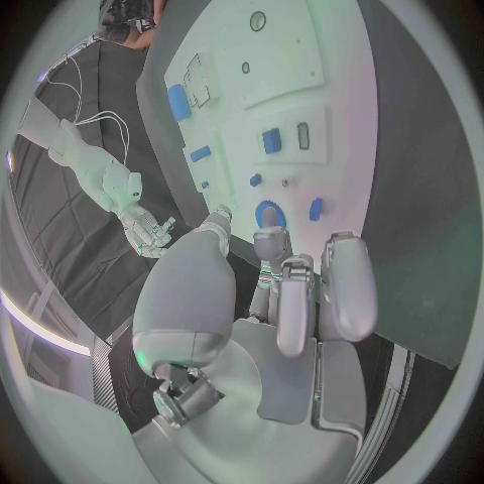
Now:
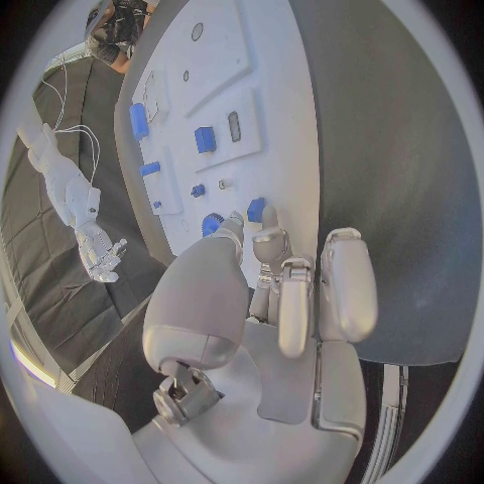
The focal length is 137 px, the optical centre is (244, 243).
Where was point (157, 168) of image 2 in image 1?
[207, 153]
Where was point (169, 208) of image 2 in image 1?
[218, 188]
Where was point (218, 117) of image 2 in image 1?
[286, 122]
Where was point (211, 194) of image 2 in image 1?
[268, 184]
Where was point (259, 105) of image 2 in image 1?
[328, 121]
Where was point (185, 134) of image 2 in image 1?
[242, 126]
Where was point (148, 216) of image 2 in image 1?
[189, 192]
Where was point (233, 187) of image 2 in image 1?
[294, 184]
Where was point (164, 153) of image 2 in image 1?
[215, 139]
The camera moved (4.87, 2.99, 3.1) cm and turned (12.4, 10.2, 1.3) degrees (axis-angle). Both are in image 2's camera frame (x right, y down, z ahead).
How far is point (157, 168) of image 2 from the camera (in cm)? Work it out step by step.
In image 1: (207, 153)
Lens distortion: too large to triangulate
Depth by eye ≈ 21.7 cm
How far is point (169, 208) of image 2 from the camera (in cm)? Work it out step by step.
In image 1: (218, 188)
Lens distortion: too large to triangulate
Depth by eye ≈ 26.0 cm
